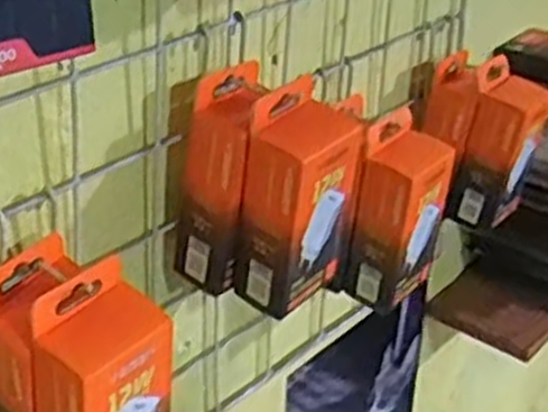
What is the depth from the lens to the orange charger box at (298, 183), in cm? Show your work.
Opposite edges: (311, 76), (276, 319)
True size across the line of sight ≈ 13.5 cm
Size in pixels = √((311 - 276)² + (319 - 76)²) = 246 px
Focal length ≈ 900 px
Distance from the camera = focal length · true size / size in pixels = 900 · 13.5 / 246 = 49.4 cm
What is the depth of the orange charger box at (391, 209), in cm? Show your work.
Opposite edges: (407, 106), (374, 310)
True size across the line of sight ≈ 13.5 cm
Size in pixels = √((407 - 374)² + (310 - 106)²) = 207 px
Distance from the camera = focal length · true size / size in pixels = 900 · 13.5 / 207 = 58.7 cm
